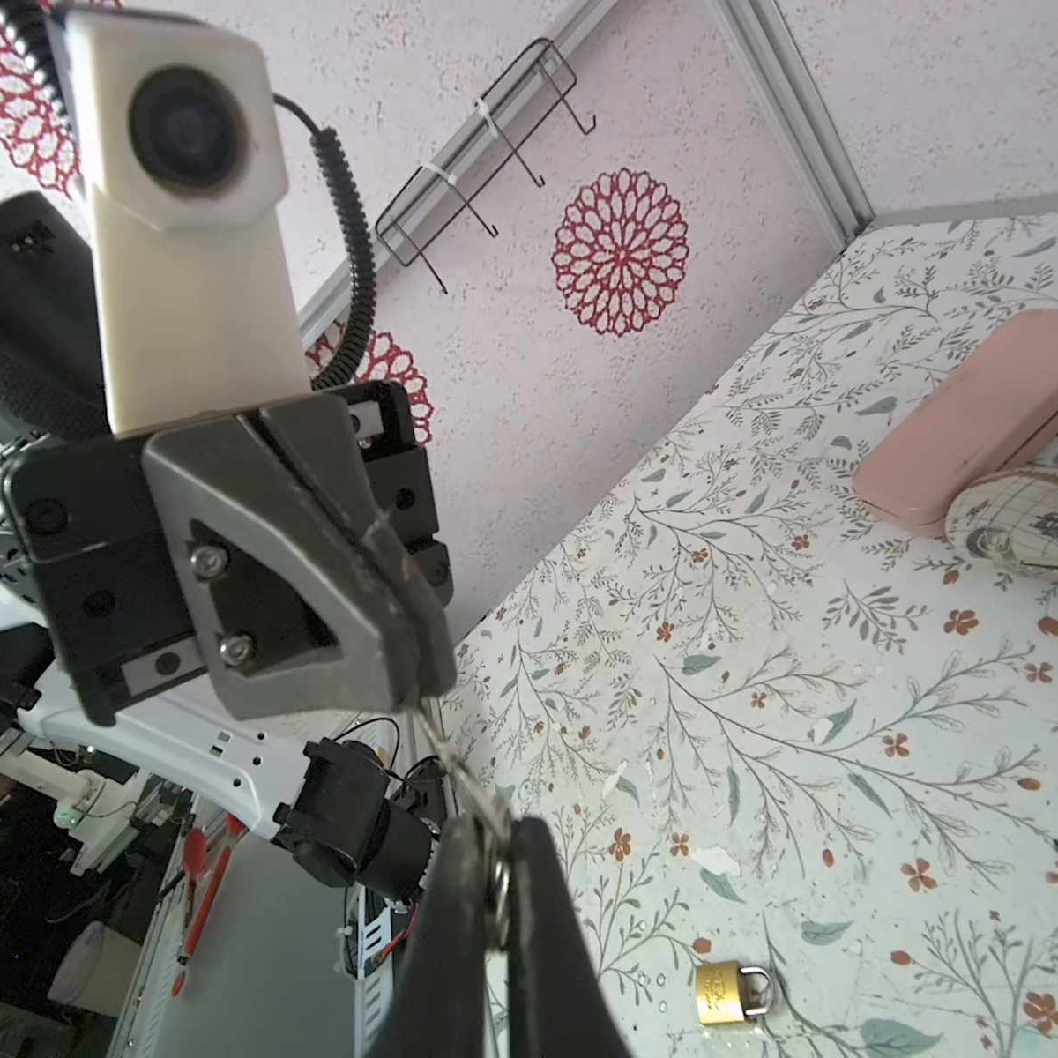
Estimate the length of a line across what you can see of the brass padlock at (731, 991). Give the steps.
Physical size ≈ 3.7 cm
Opposite edges: (696, 994), (771, 989)
Apparent size = √((771 - 696)² + (994 - 989)²) = 75 px
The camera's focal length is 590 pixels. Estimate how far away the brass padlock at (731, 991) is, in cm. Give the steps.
Depth = focal length · physical size / apparent size = 590 · 3.7 / 75 = 29.1 cm
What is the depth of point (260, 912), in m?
0.67
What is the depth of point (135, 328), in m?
0.13
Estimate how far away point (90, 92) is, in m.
0.11
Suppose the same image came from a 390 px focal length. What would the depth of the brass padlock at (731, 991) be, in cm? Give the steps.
Depth = focal length · physical size / apparent size = 390 · 3.7 / 75 = 19.2 cm
